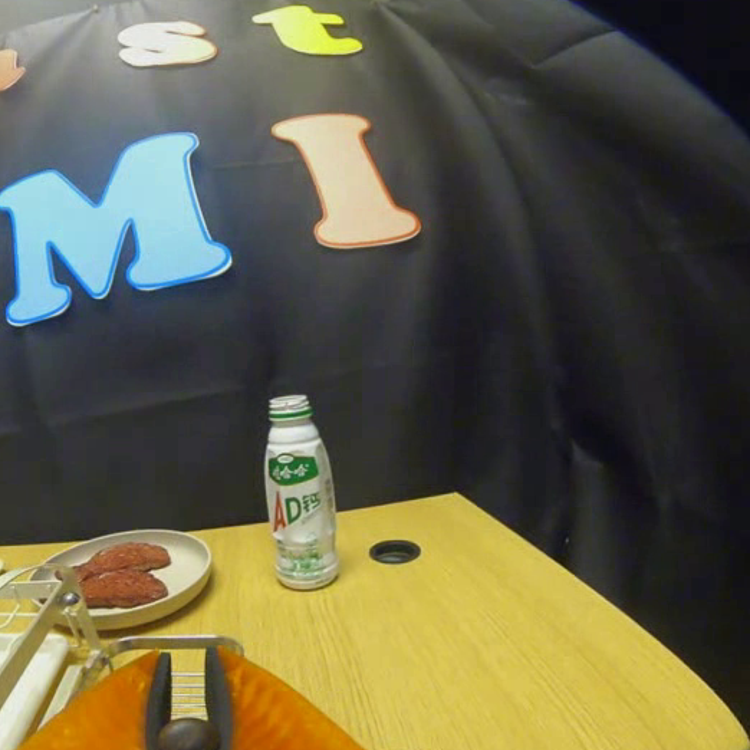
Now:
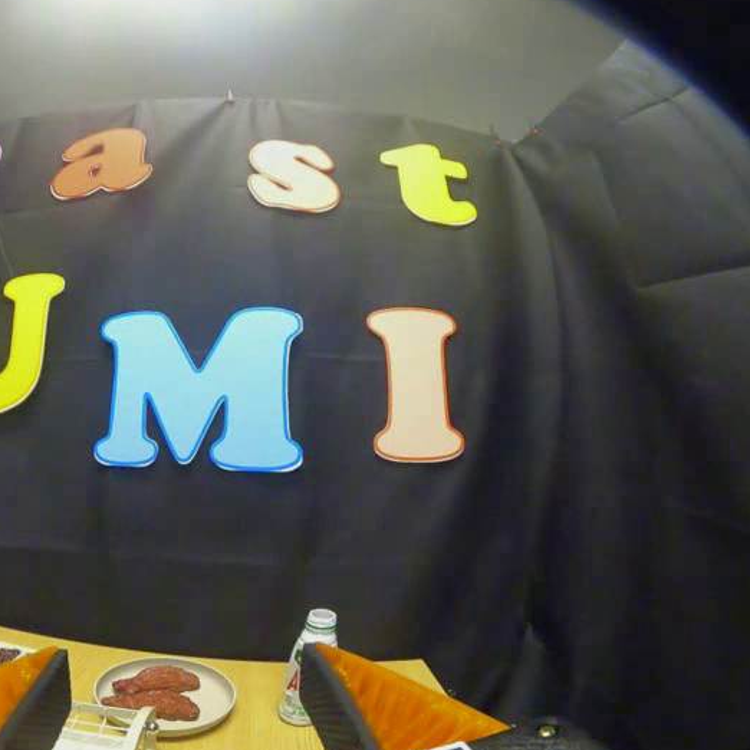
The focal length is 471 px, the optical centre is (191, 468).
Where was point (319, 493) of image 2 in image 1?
[265, 295]
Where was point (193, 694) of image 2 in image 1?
[161, 572]
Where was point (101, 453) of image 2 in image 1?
[13, 315]
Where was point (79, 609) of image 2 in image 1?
[27, 504]
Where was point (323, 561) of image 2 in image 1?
[292, 374]
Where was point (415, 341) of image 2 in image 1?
[329, 139]
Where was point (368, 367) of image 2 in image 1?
[284, 167]
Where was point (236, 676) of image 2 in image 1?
[215, 538]
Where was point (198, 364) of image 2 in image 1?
[97, 199]
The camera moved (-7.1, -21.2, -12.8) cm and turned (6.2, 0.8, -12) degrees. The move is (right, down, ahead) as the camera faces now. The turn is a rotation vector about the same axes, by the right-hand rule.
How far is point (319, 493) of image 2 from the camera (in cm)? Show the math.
Same point in image 1: (265, 295)
Lens distortion: too large to triangulate
Depth ≈ 75.2 cm
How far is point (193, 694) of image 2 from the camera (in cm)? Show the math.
Same point in image 1: (161, 572)
Lens distortion: too large to triangulate
Depth ≈ 62.3 cm
